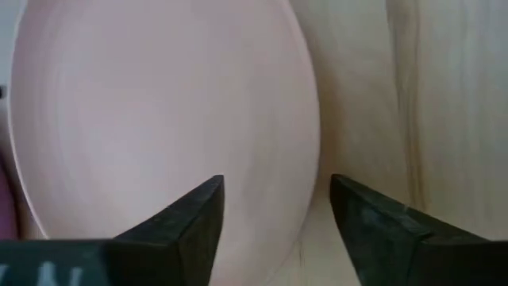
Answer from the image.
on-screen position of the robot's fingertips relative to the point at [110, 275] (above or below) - above
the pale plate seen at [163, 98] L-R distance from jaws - left 6.3cm
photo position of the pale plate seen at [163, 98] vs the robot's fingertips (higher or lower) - higher
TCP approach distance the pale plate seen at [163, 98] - 4.9cm
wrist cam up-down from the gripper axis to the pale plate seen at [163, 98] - up 3.1cm
